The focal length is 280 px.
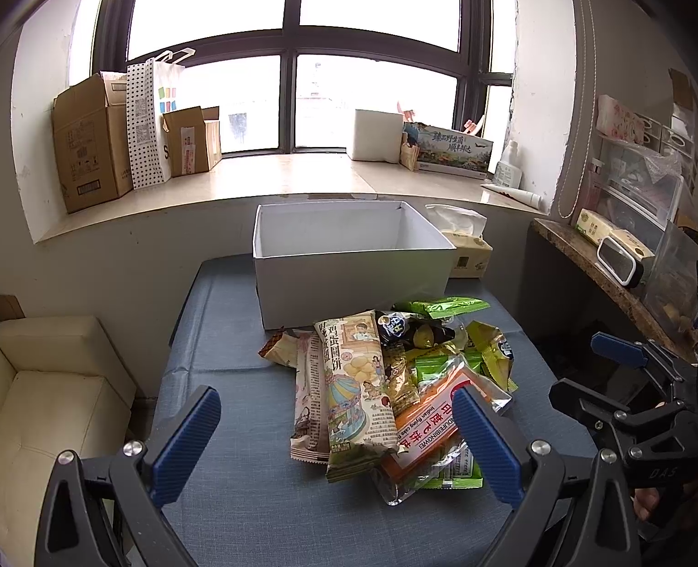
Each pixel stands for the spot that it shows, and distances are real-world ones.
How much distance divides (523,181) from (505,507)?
902 mm

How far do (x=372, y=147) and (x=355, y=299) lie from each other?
2.149ft

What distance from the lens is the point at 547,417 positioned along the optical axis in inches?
11.33

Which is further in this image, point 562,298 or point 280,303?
point 562,298

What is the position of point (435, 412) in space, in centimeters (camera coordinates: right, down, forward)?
(8.7, 12.6, 24.8)

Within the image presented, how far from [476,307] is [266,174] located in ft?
1.941

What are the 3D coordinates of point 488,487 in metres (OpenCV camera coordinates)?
(0.157, 0.217, 0.219)

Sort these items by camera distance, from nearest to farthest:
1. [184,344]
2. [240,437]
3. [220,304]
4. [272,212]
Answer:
1. [240,437]
2. [184,344]
3. [220,304]
4. [272,212]

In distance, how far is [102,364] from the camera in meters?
0.549

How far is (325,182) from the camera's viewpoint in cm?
61.0

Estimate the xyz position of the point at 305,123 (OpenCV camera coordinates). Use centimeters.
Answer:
(-16.0, -61.9, 94.9)

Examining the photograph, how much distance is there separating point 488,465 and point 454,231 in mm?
526

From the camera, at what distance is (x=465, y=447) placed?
22.7cm

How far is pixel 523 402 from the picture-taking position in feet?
1.025

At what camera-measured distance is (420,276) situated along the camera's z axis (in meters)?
0.410

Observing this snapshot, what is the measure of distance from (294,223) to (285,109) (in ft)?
2.116

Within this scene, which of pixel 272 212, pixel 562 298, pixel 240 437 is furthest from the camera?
pixel 562 298

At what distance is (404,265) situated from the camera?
0.391 meters

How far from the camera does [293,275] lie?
0.356 metres

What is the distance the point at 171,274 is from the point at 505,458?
67.1 centimetres

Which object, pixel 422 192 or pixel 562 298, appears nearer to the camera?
pixel 422 192

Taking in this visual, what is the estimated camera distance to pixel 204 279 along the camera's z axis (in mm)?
496

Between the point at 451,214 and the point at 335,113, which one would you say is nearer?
the point at 451,214
